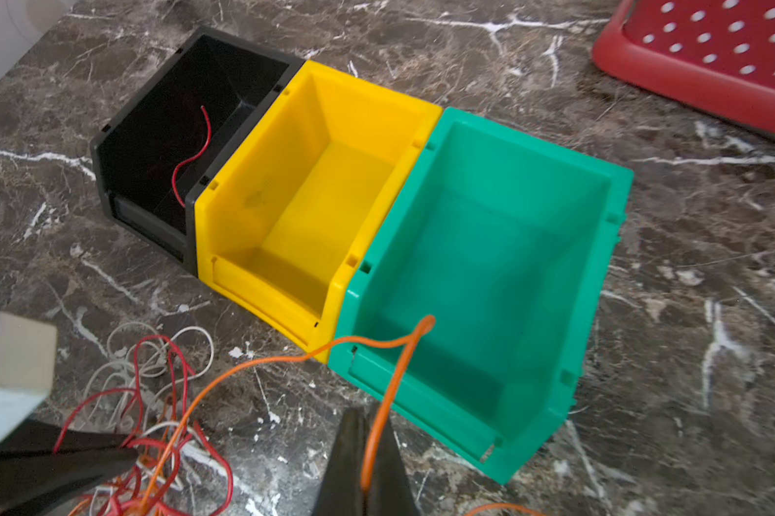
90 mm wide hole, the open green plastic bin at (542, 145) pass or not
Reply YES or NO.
NO
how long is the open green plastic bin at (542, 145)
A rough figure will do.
I'd guess 18 cm.
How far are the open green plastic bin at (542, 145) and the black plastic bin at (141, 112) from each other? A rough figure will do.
That's roughly 31 cm.
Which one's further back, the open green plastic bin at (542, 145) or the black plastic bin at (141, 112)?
I think the black plastic bin.
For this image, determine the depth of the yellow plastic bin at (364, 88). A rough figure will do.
Around 25 cm.
